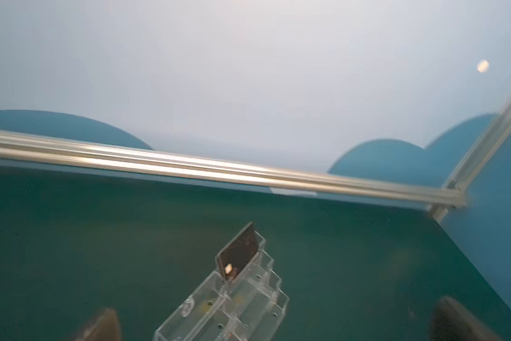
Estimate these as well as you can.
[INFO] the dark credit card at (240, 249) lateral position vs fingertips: 0.042m to the left
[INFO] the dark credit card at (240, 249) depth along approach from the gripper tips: 0.242m
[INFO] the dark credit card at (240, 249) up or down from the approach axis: down
